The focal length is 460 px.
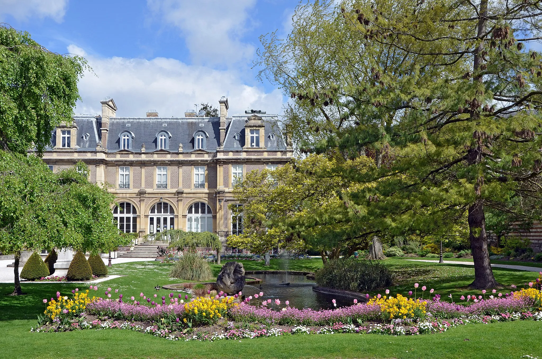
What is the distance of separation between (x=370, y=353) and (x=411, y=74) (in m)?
7.76

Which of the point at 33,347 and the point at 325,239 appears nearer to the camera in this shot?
the point at 33,347

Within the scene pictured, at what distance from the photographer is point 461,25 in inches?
704

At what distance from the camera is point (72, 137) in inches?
1538

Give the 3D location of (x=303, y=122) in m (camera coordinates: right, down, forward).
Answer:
(1.65, -2.86, 23.36)

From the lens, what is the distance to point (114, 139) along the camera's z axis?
132ft

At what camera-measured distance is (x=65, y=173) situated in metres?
10.5

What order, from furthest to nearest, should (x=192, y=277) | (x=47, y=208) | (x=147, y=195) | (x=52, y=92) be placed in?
(x=147, y=195)
(x=192, y=277)
(x=52, y=92)
(x=47, y=208)

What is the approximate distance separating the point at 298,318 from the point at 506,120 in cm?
623

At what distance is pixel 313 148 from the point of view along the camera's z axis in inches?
481

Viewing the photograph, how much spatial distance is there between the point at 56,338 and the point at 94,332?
2.25ft

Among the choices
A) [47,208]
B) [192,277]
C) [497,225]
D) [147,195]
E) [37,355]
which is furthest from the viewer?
[147,195]

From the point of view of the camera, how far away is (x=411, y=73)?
1238cm

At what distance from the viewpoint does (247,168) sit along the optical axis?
127 feet

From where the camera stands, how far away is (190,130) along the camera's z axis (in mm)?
40844

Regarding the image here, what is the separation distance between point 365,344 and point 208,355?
257 centimetres

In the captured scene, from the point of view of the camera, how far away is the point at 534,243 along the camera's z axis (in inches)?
1016

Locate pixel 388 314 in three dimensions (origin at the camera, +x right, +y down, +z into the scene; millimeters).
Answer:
(2282, 2604, 8930)

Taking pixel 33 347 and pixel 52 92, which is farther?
pixel 52 92

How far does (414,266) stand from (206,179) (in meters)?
23.2

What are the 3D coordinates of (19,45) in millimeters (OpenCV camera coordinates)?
(-5453, -2912, 10023)

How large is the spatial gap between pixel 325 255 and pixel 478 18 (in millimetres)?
11570
